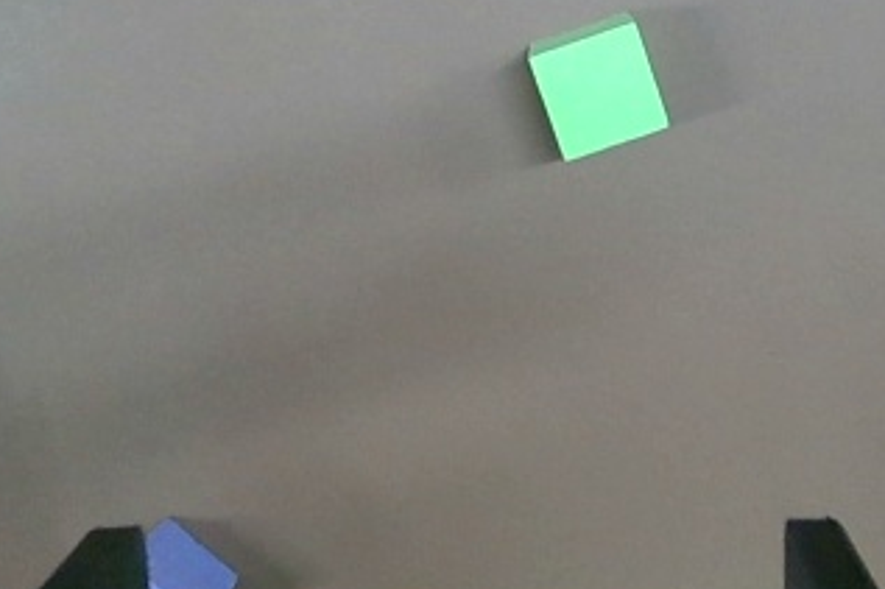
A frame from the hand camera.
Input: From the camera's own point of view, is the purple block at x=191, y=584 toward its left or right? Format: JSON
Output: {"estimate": "left"}
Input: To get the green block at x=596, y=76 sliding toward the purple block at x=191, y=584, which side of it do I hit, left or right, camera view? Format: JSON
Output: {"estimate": "right"}
